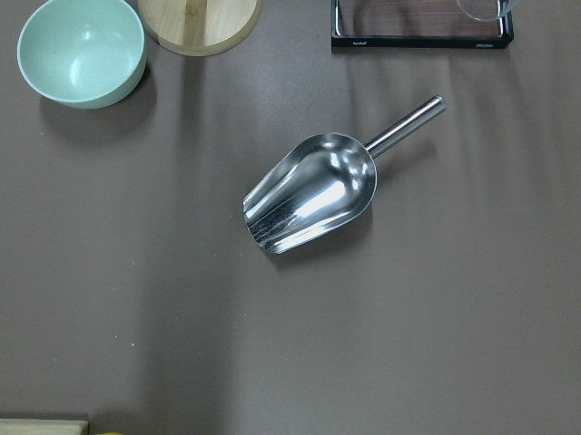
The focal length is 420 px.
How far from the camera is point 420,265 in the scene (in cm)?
44.6

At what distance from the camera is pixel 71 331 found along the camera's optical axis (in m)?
0.433

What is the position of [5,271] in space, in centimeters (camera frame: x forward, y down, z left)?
(44.6, 5.9, 30.5)

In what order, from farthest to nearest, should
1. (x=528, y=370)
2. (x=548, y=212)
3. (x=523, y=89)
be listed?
(x=523, y=89), (x=548, y=212), (x=528, y=370)

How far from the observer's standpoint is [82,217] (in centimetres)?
45.9

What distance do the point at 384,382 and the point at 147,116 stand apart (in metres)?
0.389

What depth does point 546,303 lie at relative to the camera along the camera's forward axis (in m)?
0.437

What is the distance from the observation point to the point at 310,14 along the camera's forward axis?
51.1cm

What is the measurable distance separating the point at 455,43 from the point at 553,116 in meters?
0.140

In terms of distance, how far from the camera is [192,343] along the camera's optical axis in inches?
16.94

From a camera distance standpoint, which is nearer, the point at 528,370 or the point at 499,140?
the point at 528,370

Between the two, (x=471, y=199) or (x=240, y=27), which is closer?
(x=471, y=199)

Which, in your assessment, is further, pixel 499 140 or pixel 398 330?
pixel 499 140

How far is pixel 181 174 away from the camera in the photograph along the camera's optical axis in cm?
46.9

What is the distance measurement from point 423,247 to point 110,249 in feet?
1.103

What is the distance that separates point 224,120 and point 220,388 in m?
0.289

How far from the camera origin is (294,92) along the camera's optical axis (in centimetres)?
48.9

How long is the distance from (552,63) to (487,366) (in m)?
0.359

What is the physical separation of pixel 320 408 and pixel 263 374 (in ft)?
0.212

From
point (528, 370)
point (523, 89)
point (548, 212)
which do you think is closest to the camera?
point (528, 370)

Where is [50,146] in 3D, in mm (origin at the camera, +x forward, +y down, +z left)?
(476, -79, 274)

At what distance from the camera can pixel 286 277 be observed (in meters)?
0.444

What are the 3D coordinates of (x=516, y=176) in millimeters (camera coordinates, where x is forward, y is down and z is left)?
(466, -44, -251)
